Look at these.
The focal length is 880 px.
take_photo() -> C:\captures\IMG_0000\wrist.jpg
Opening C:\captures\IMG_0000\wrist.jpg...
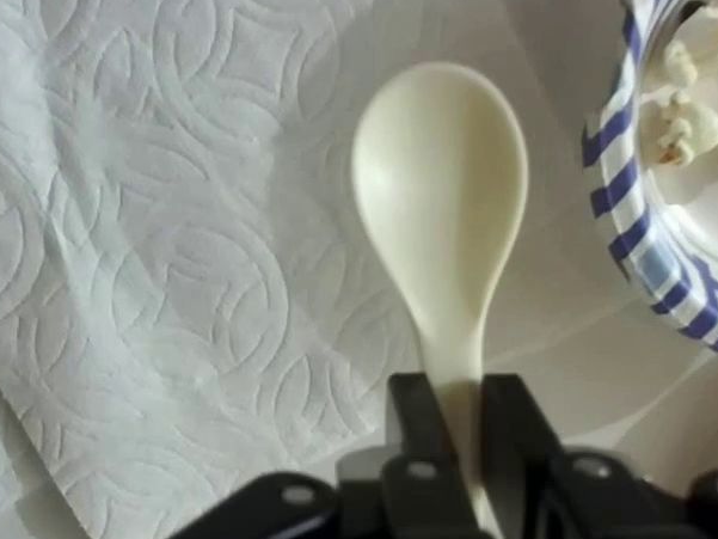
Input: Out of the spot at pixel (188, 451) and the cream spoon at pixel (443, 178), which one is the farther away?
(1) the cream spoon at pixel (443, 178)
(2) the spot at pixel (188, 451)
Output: (2)
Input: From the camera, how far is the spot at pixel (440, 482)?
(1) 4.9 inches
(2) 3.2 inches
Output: (1)
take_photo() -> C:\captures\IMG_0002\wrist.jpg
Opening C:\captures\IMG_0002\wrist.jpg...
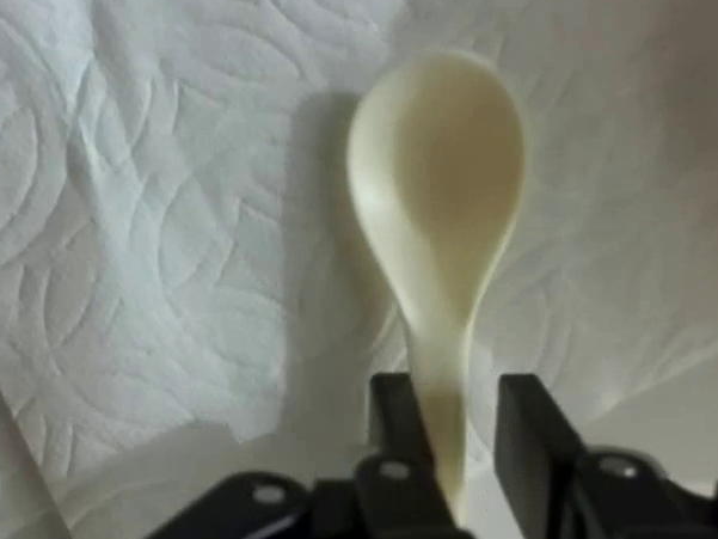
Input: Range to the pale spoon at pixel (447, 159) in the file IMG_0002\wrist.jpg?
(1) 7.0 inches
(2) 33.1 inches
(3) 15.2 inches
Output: (1)
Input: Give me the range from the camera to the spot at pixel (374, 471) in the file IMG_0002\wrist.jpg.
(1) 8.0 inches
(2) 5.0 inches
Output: (2)
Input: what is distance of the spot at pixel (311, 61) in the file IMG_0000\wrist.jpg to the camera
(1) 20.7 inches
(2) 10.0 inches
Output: (2)
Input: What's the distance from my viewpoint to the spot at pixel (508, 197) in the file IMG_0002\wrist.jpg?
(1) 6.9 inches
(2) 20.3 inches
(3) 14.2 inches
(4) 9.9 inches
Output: (1)
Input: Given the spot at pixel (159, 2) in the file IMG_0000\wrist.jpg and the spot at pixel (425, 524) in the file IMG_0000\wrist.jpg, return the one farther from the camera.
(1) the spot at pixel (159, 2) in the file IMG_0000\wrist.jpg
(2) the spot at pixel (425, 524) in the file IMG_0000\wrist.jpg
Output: (1)
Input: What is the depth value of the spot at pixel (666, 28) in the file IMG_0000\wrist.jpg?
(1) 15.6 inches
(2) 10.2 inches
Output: (2)
